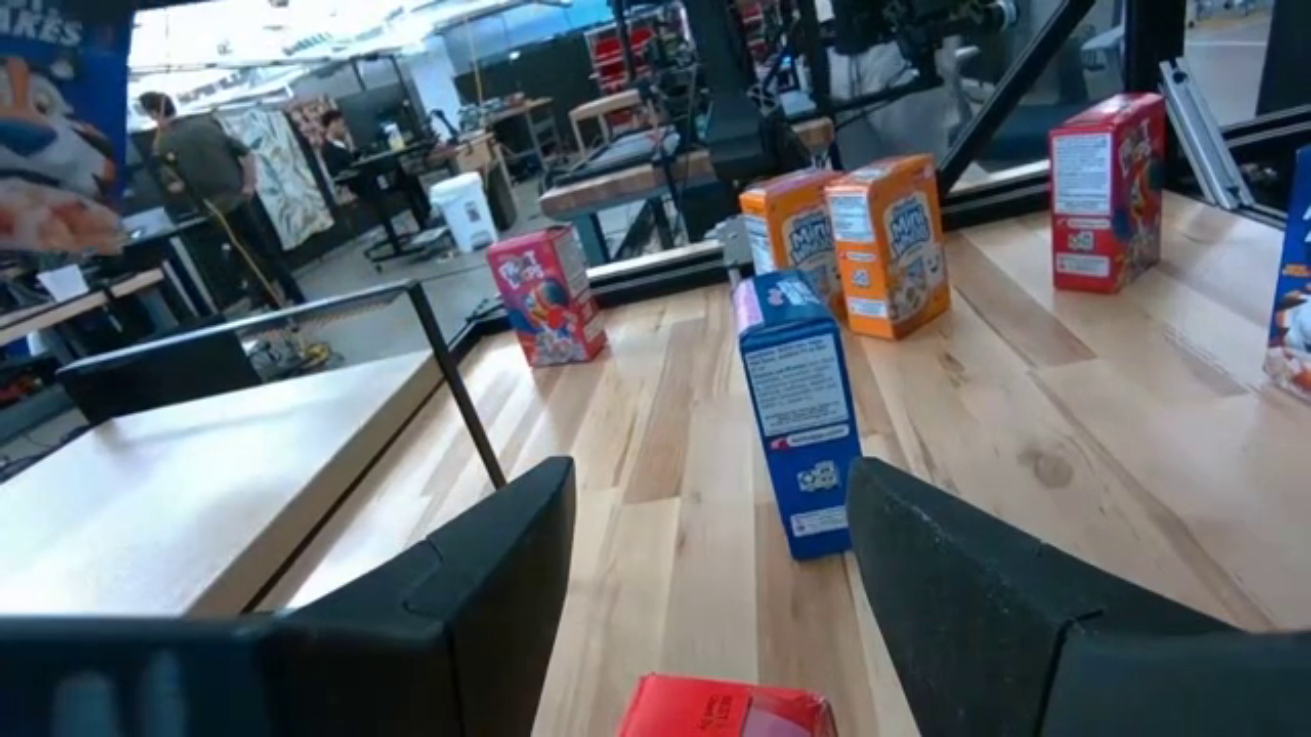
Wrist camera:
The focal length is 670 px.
Q: Which one's nearer, the red cereal box at x=685, y=707 or the orange cereal box at x=885, y=213? Use a full sentence.
A: The red cereal box at x=685, y=707 and the orange cereal box at x=885, y=213 differ in depth, and the closer of them is the red cereal box.
Q: Can you estimate how wide the orange cereal box at x=885, y=213 actually is? Use a full sentence.
A: The orange cereal box at x=885, y=213 measures 82 millimeters across.
Q: How wide do my fingers need to spread to hold the blue box at x=789, y=338? Use a full sentence.
A: The span of the blue box at x=789, y=338 from edge to edge is 40 millimeters.
Q: distance from camera to the blue box at x=789, y=338? Use a full sentence.
A: From the viewpoint of this photo, the blue box at x=789, y=338 is 274 millimeters away.
